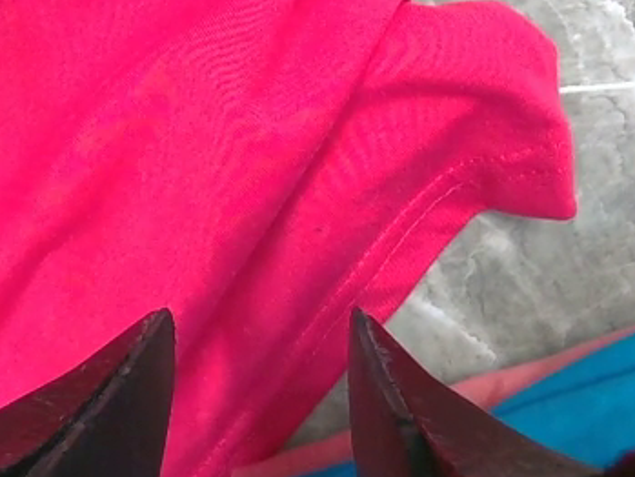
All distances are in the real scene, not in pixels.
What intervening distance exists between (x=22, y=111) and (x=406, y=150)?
0.091 meters

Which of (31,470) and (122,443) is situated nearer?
(31,470)

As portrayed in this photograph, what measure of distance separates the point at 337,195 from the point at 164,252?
4.3 cm

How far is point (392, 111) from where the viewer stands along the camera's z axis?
167 millimetres

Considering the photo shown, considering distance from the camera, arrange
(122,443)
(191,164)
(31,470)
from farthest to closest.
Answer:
(191,164), (122,443), (31,470)

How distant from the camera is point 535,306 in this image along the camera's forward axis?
0.214 m

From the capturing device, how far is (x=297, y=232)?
0.566ft

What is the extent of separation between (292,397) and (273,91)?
0.089 metres

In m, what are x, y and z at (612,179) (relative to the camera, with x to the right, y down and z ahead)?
(0.084, -0.017, 0.208)

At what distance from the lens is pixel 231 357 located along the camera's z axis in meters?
0.184

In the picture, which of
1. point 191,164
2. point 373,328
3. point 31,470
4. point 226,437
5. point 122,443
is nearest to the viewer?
point 31,470

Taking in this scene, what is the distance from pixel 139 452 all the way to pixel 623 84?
16.3 centimetres

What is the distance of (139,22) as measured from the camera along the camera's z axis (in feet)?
0.537

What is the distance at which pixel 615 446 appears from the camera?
169mm

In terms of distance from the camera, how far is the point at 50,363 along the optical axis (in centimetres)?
17.1

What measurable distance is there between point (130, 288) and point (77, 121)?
1.57 inches

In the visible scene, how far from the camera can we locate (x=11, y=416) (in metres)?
0.090

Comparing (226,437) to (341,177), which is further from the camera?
(226,437)

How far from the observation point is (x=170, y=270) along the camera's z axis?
0.531 ft

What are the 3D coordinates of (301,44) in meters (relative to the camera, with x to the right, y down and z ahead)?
(-0.004, -0.042, 0.155)

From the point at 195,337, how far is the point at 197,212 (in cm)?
3.6

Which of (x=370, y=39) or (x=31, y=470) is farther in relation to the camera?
(x=370, y=39)

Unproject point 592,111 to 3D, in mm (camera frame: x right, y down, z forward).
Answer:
(76, -35, 202)
